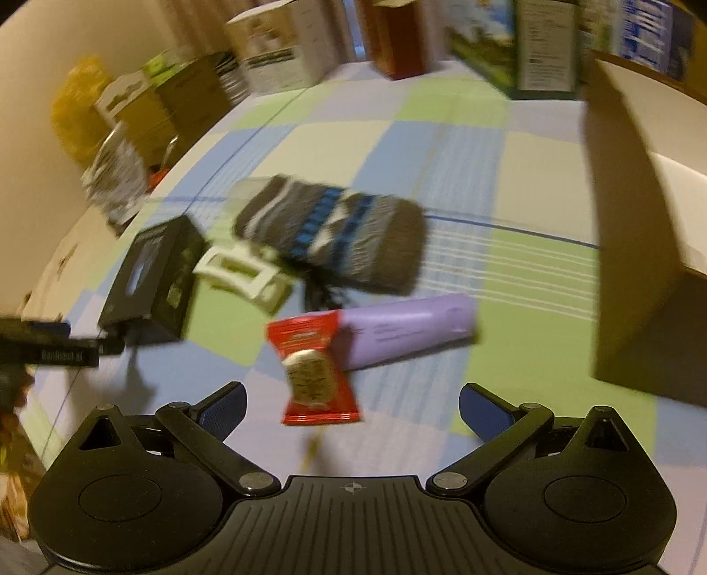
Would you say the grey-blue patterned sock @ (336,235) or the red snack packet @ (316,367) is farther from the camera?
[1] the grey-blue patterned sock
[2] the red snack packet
[1]
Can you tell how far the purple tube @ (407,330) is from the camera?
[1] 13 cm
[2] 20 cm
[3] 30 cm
[2]
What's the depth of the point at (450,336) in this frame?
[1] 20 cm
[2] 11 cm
[1]
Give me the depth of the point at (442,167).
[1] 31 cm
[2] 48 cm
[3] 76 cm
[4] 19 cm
[1]
